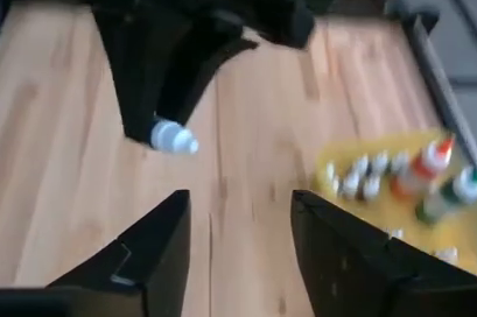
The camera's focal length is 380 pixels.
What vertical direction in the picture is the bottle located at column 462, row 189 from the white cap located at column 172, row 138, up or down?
down
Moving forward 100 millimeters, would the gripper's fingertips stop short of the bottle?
yes
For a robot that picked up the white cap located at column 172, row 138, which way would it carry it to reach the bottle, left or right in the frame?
right
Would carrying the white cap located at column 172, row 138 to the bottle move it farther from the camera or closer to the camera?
farther
